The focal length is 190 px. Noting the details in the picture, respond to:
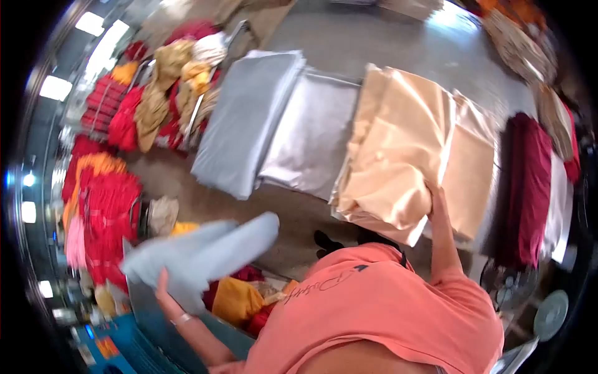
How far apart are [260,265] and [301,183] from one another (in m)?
0.88

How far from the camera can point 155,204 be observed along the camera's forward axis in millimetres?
1399

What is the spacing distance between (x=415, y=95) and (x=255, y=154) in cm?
54.7

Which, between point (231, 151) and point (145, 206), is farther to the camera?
point (145, 206)

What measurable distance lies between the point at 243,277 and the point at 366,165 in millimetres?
1022

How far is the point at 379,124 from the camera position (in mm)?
514

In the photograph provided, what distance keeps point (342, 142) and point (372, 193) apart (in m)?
0.22

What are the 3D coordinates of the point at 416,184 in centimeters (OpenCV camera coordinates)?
(27.5, -1.5, 42.6)

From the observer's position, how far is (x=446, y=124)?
467 millimetres

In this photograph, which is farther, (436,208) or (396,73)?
(396,73)

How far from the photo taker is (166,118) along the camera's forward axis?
1245 millimetres

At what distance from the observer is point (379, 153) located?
49.2 cm

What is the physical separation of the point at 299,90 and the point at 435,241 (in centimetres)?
63.8

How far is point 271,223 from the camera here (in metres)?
0.64

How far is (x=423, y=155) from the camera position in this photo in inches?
17.26

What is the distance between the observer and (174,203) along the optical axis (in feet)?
4.95

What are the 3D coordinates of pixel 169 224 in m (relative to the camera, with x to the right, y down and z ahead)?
(-1.305, 0.319, 1.454)

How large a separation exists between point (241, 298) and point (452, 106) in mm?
1424

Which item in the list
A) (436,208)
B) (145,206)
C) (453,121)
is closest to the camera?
(436,208)

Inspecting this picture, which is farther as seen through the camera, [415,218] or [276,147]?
[276,147]

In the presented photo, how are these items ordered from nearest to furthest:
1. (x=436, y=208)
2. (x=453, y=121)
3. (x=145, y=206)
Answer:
(x=436, y=208), (x=453, y=121), (x=145, y=206)

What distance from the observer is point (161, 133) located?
128.4cm

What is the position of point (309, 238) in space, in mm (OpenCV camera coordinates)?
(20, 338, 1323)
